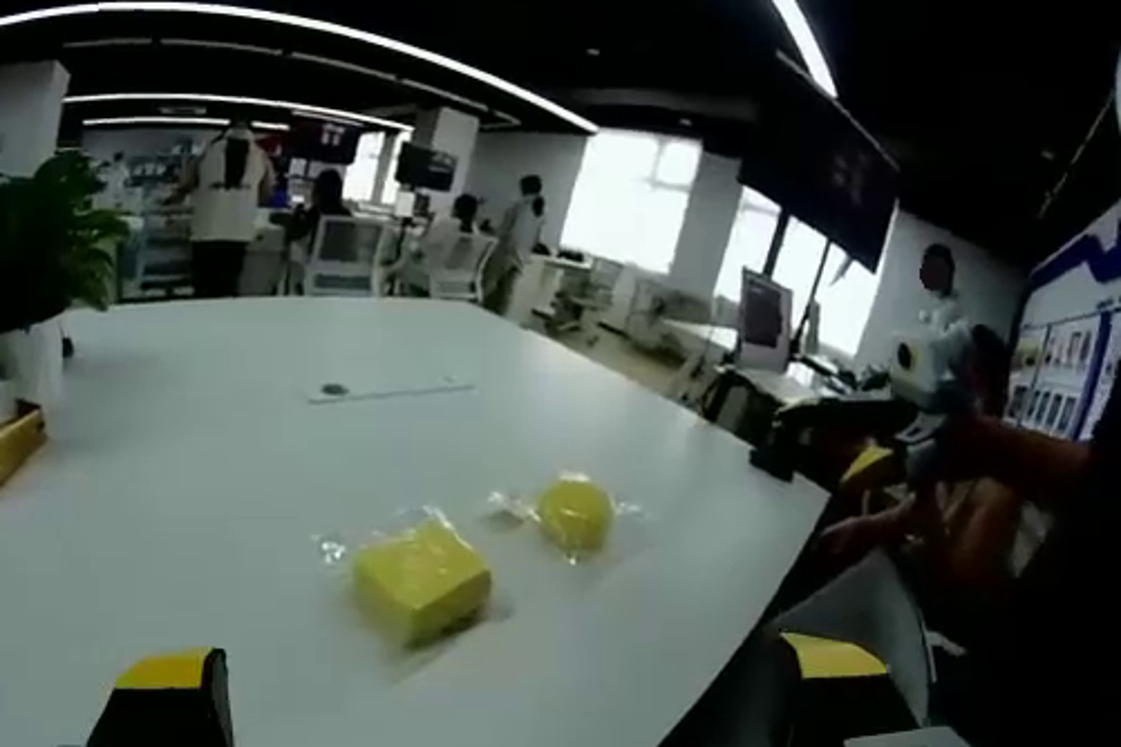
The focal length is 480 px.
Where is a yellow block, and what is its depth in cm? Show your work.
Location: (573, 508)
Endpoints: (540, 516), (611, 516)
Apparent size = 611 − 540 = 71 px
Physical size ≈ 7.4 cm
Distance from the camera = focal length × physical size / apparent size = 480 × 7.4 / 71 = 50.0 cm
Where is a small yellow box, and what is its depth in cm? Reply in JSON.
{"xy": [419, 582], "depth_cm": 32.2}
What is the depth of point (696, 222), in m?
4.539
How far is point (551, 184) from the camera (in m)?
5.668
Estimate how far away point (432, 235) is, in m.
3.215
